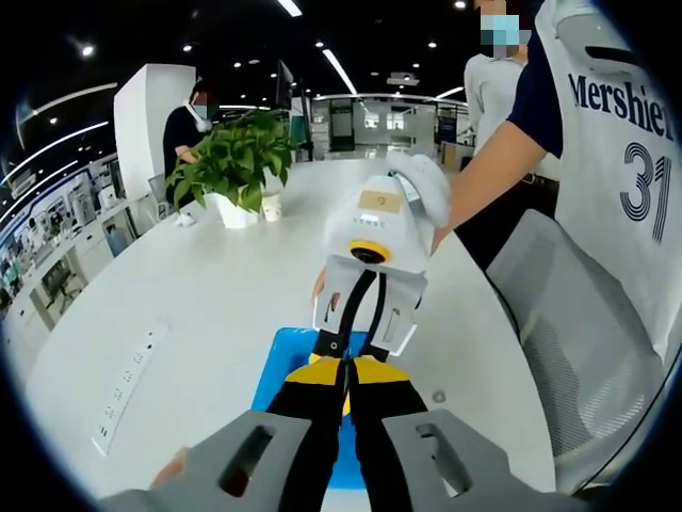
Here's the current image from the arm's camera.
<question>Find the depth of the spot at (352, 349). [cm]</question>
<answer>24.4 cm.</answer>
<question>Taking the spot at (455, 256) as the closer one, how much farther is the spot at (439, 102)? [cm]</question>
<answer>415.0 cm.</answer>
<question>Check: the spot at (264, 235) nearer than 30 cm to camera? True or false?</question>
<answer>False.</answer>
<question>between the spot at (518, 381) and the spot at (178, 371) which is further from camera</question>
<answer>The spot at (178, 371).</answer>
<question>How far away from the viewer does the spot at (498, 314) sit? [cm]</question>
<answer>29.9 cm.</answer>
